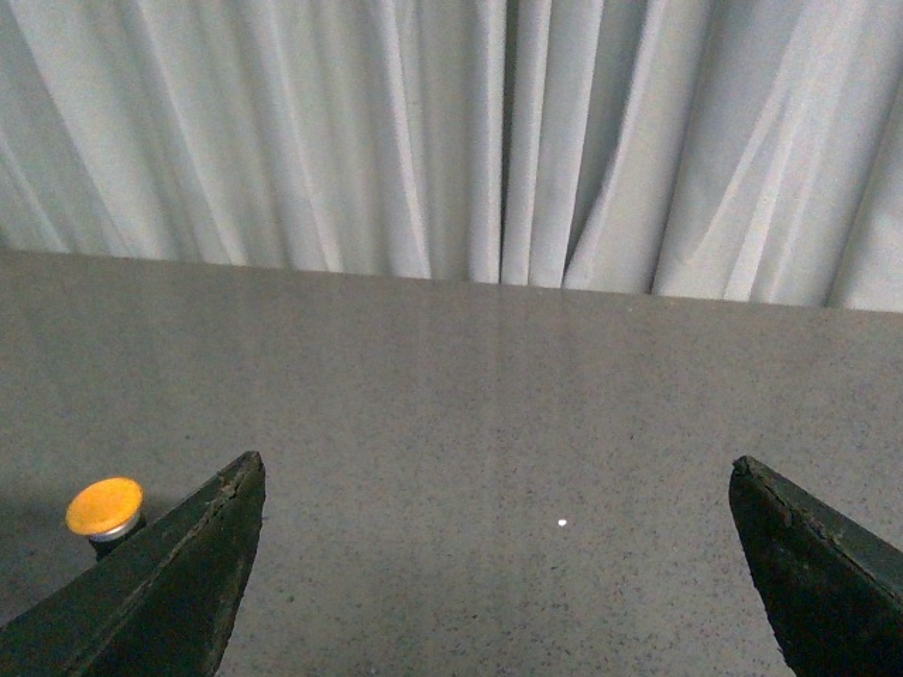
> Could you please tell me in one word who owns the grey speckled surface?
Unknown
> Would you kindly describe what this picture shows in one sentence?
A gripper's two black fingers reach over a mostly bare grey speckled surface, with a small dark item with a round orange top at the left and pale curtains behind.
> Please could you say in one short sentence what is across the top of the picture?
It is a pale, whitish curtain hanging in folds.
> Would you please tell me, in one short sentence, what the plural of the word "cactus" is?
The plural of "cactus" is "cacti" or "cactuses".
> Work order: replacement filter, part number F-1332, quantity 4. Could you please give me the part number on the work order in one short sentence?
The part number is F-1332.
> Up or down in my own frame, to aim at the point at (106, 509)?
down
